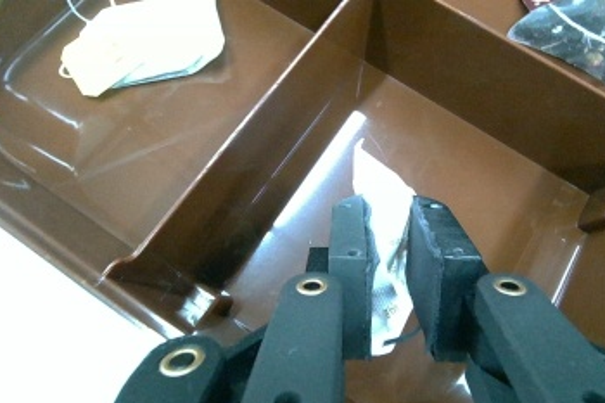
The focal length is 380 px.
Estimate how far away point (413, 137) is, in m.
0.162
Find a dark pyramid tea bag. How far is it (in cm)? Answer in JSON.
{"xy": [585, 33], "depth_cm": 16.1}
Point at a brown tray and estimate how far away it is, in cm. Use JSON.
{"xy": [248, 147], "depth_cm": 11.7}
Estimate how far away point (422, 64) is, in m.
0.152
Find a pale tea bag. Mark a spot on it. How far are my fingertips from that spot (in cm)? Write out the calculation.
Where the fingertips would meet: pixel (386, 232), depth ≈ 11.4 cm
Pale tea bag: pixel (144, 44), depth ≈ 15.7 cm
Forward = object depth - fingertip depth = 15.7 - 11.4 = 4.3 cm
Right of the fingertips ≈ -9.8 cm
Down from the fingertips ≈ -7.7 cm
Straight-line distance = sqrt(forward^2 + right^2 + down^2) = sqrt(4.3^2 + (-9.8)^2 + (-7.7)^2) = 13.2 cm
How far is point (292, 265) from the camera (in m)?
0.145
